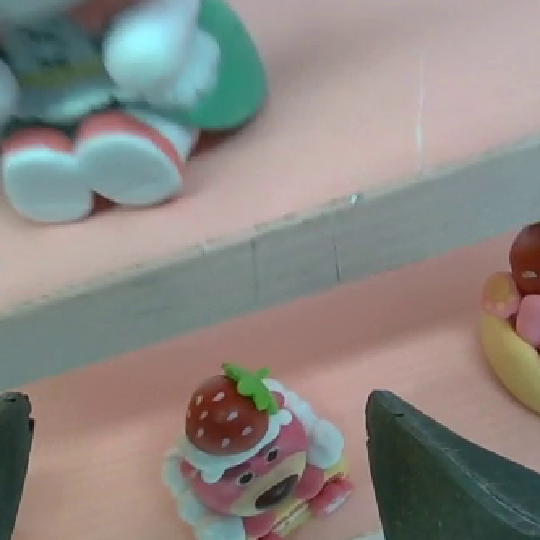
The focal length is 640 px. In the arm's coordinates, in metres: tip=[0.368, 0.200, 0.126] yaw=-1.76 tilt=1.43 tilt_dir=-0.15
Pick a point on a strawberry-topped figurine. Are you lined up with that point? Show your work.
Strawberry-topped figurine: at (255, 464)
Going straight down, the gripper lands at: (209, 430)
Error right in the image ≈ 0.008 m
Error up in the image ≈ -0.004 m
Image right, in the arm's axes = (cos(yaw), sin(yaw)) = (cos(-1.76), sin(-1.76)) = (-0.188, -0.982)
Image up, in the arm's axes = (-sin(yaw), cos(yaw)) = (0.982, -0.188)
Move = error right × image right + error up × image up = 0.008 × (-0.188, -0.982) + (-0.004) × (0.982, -0.188) = (-0.005, -0.007) m
Target = tip + move = (0.368, 0.200) + (-0.005, -0.007) = (0.363, 0.193) m
Length of the move = √((-0.005)² + (-0.007)²) = 0.009 m
Lined up (within 0.02 m)? 0.009 < 0.02, so yes
